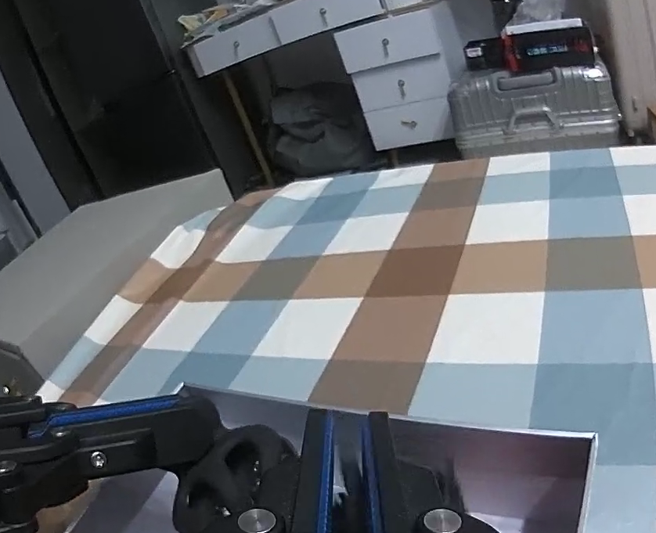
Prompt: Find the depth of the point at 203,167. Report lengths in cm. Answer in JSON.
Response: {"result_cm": 203.2}

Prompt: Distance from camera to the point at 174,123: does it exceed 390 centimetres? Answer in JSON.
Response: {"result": false}

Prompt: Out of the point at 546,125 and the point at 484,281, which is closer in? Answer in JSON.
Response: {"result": "point at 484,281"}

